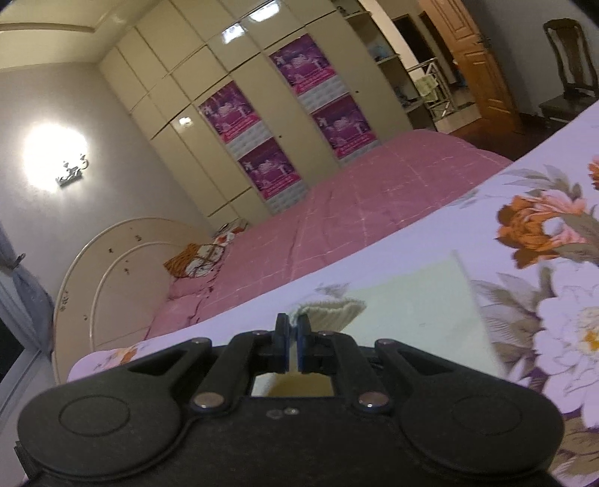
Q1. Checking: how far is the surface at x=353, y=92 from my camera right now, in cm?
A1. 198.9

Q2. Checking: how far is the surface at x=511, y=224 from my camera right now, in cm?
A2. 23.4

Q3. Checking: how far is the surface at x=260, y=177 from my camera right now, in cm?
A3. 238.9

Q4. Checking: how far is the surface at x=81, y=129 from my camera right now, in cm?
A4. 148.7

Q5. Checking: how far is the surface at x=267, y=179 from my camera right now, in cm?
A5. 240.1

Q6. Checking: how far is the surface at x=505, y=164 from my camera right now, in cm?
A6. 74.0

